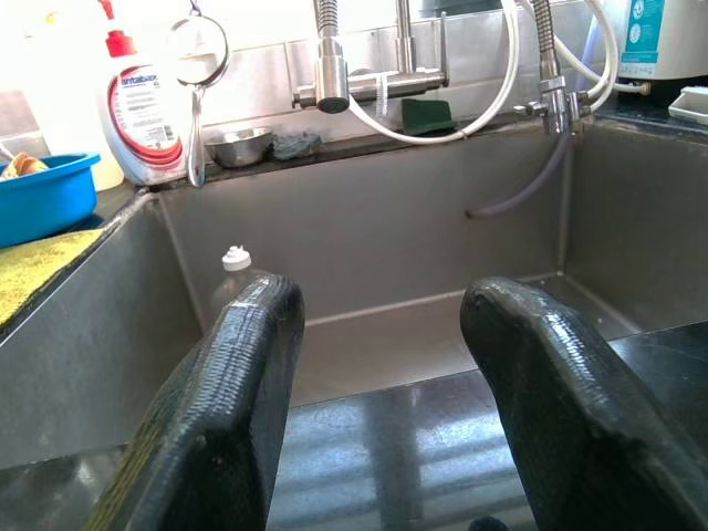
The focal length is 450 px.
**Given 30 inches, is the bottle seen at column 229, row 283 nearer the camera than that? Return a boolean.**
True

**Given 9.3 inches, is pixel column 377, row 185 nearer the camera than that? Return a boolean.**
False

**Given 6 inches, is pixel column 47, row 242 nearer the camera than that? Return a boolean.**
False

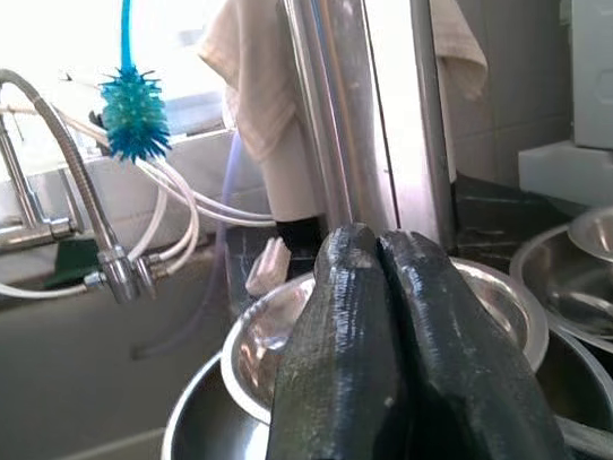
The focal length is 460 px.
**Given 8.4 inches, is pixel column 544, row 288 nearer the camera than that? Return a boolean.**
False

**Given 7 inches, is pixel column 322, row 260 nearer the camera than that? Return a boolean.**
True

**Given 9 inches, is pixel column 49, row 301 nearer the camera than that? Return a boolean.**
False

